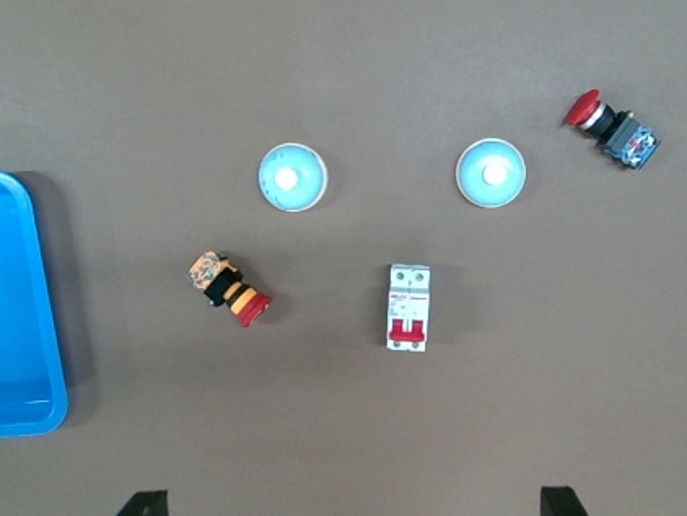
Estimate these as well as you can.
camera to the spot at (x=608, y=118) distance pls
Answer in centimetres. 54.0 cm
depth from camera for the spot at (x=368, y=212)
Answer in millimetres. 607 mm
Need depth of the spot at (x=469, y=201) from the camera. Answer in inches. 22.8 in
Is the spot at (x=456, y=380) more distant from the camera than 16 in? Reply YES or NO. YES
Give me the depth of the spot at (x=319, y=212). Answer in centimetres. 61.3 cm
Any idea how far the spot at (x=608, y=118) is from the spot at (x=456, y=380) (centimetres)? 28.6 cm
